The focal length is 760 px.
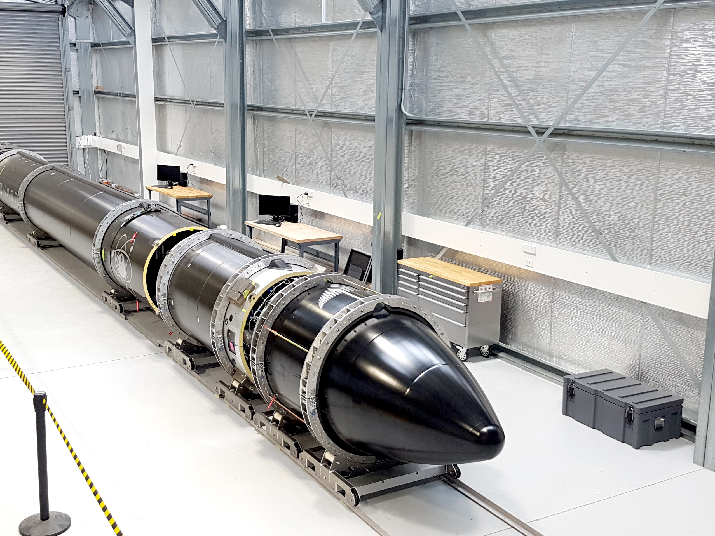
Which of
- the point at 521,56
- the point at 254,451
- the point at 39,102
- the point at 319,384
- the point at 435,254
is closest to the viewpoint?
the point at 319,384

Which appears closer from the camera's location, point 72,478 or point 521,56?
point 72,478

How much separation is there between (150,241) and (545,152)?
4.12 meters

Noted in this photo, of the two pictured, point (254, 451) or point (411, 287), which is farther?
point (411, 287)

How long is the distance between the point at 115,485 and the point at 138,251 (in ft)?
10.7

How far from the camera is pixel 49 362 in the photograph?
7.73 metres

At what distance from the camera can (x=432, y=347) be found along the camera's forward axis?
490 centimetres

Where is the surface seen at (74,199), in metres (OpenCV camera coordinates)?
(-3.89, -0.95, 10.37)

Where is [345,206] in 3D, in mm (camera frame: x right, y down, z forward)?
(-164, -850, 10508)

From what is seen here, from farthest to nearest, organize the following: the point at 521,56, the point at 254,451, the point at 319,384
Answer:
the point at 521,56
the point at 254,451
the point at 319,384

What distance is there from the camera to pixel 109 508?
5038 mm

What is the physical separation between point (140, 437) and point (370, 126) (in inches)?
214

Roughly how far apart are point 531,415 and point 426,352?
93.8 inches

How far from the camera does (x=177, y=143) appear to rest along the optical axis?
16.0m

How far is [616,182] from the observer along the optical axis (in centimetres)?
695

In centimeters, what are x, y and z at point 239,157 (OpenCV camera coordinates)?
(-201, -188, 1290)

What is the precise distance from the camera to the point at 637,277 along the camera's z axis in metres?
6.63

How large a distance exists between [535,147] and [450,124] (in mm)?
1367

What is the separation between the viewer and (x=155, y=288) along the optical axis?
7.99 metres

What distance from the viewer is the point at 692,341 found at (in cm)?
645

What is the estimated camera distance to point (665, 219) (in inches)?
259

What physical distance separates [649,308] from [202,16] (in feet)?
34.2

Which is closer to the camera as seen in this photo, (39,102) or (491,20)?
(491,20)
